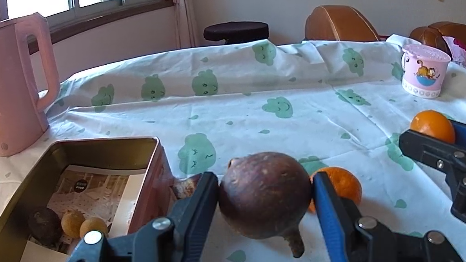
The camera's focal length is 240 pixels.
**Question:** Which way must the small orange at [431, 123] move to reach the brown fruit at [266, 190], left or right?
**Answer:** left

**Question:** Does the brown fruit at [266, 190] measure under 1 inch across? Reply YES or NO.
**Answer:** NO.

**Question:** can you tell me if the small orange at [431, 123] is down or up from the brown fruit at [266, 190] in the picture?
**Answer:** up

